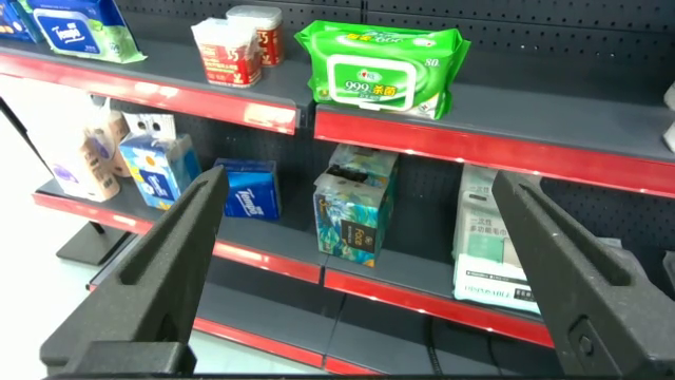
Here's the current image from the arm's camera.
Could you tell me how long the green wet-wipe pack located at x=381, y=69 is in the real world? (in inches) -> 7.2
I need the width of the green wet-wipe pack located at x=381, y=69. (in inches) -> 4.2
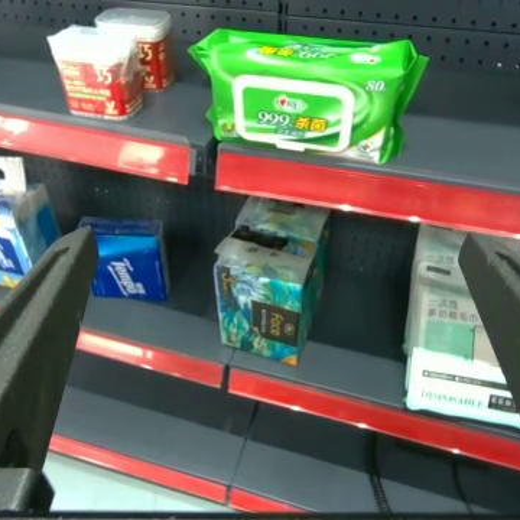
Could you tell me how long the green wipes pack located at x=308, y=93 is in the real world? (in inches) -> 7.2
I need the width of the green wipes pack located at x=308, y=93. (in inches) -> 4.1
